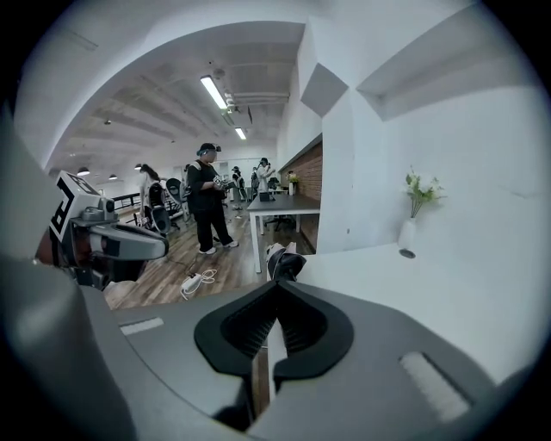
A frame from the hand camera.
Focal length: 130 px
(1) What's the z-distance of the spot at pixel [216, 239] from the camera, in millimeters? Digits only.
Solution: 2248
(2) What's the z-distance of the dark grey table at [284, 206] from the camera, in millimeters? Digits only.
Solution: 1343
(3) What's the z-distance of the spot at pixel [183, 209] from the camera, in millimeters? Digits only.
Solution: 3202
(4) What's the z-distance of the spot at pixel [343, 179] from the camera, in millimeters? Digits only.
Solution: 634
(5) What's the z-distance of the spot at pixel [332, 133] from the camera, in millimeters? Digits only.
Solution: 685
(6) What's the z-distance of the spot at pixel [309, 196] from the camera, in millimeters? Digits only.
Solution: 1873
